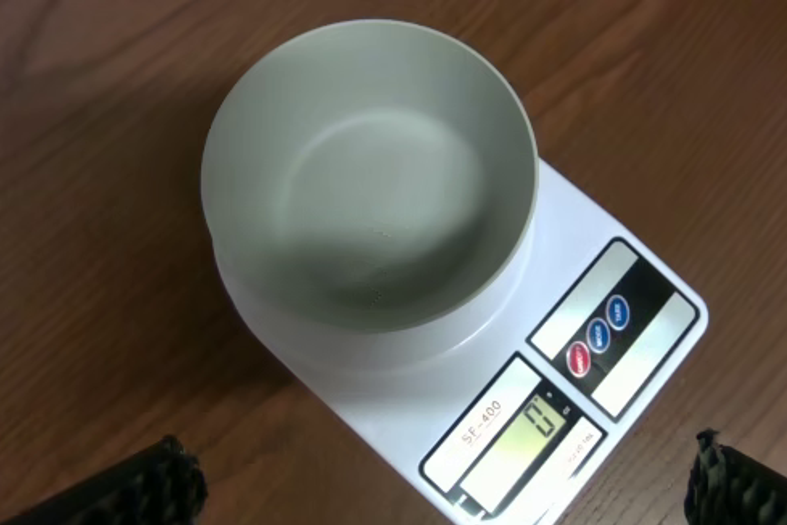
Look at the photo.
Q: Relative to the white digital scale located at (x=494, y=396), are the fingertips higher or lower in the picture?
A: Lower.
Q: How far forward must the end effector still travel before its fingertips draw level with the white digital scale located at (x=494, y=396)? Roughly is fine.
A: 12cm.
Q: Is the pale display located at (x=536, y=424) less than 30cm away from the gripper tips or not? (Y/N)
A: Y.
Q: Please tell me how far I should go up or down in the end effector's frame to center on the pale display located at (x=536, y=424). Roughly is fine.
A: Down by 8cm.
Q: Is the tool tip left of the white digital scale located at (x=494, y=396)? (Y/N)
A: Y.
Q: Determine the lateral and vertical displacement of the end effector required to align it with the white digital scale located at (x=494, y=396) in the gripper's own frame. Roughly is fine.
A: Right by 2cm / down by 7cm.
